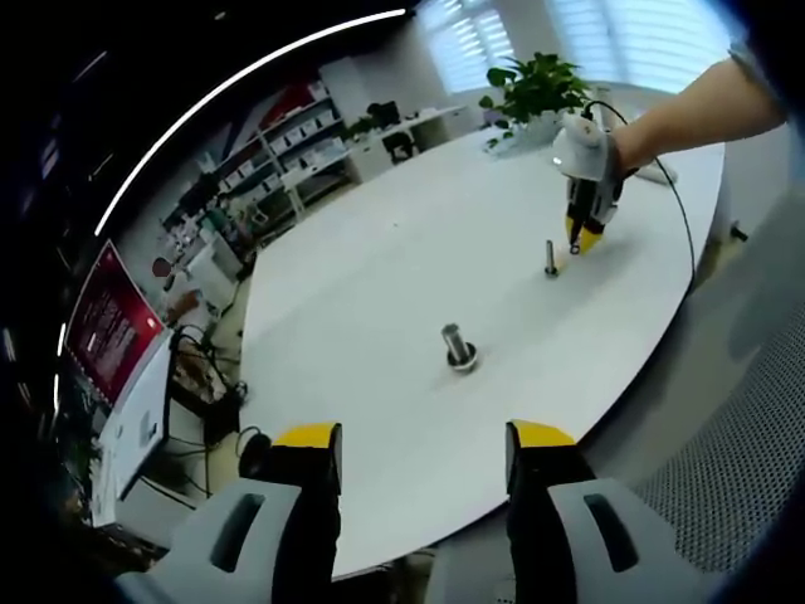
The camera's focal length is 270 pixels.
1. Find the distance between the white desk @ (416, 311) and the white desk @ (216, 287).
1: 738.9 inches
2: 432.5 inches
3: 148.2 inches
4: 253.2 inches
3
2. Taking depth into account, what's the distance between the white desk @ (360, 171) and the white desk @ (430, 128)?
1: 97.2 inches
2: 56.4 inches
2
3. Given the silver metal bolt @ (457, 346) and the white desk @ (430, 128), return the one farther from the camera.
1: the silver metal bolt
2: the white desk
2
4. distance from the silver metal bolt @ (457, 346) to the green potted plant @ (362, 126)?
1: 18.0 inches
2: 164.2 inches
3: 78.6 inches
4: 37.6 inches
2
